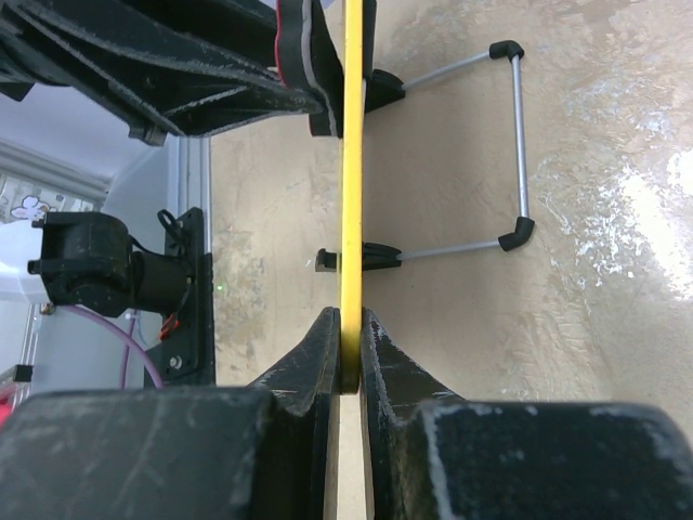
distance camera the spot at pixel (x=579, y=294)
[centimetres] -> ~24.3 cm
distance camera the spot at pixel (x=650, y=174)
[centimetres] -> ~23.6 cm
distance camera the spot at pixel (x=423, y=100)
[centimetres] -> ~34.9 cm
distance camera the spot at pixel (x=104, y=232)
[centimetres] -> ~39.3 cm
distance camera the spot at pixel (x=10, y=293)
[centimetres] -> ~36.2 cm
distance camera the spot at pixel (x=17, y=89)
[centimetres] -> ~24.4 cm
